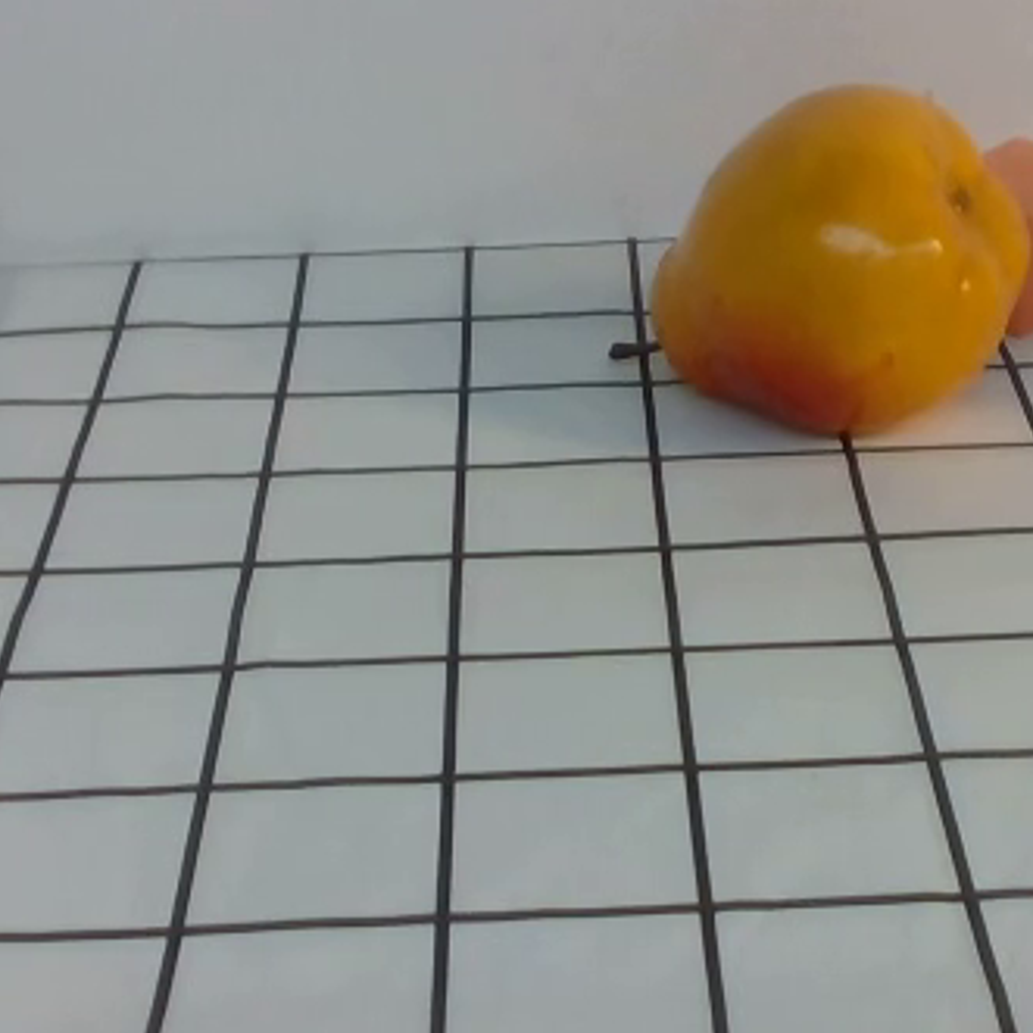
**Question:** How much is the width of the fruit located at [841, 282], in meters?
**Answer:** Approximately 0.080 m.

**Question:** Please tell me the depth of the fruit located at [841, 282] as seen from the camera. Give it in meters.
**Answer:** Around 0.444 m.

